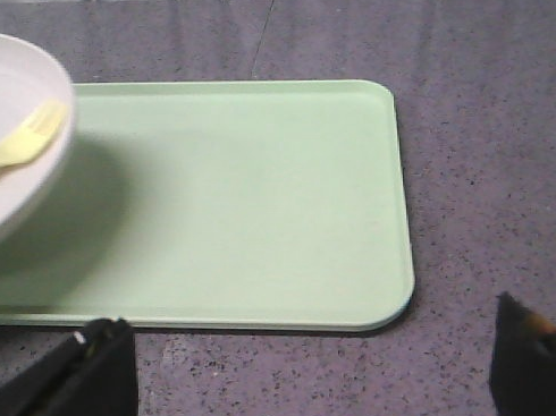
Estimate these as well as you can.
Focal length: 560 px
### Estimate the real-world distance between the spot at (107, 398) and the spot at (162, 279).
24.1 cm

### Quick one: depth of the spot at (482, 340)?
29.7 cm

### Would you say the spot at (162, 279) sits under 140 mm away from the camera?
no

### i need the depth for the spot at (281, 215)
37.7 cm

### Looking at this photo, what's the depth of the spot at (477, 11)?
60.8 cm

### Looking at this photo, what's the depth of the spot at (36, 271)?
35.6 cm

